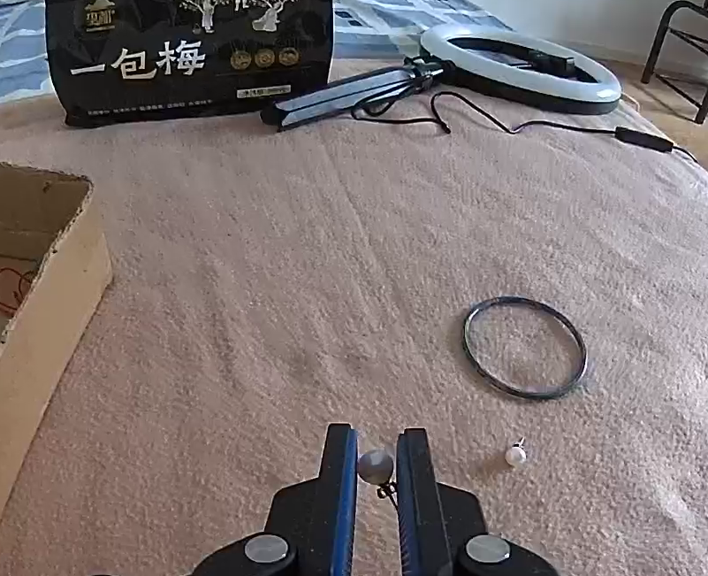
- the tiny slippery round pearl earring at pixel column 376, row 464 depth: 122 millimetres
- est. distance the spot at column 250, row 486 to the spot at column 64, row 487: 81 millimetres
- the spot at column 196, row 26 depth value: 391 millimetres
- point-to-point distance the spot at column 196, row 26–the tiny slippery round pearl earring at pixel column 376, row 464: 391 millimetres
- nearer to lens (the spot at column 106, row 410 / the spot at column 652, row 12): The spot at column 106, row 410
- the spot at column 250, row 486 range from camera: 209 millimetres
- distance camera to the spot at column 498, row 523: 205 millimetres
